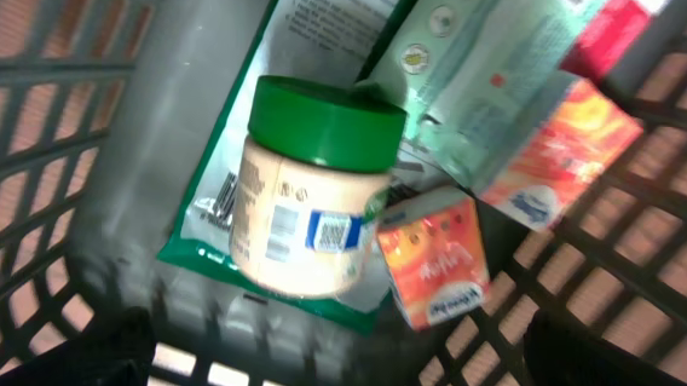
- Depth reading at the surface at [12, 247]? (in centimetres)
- 16.1 centimeters.
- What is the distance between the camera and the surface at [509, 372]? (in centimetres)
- 21.1 centimeters.
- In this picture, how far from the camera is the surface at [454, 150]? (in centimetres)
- 20.4 centimeters.
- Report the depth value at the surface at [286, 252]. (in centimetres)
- 15.9 centimeters.
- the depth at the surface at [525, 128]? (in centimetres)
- 19.4 centimeters.
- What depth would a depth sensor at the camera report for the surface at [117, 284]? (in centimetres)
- 23.6 centimeters.
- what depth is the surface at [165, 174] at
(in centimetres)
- 21.5 centimeters.
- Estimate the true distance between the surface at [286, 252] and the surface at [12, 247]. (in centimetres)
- 11.6 centimeters.
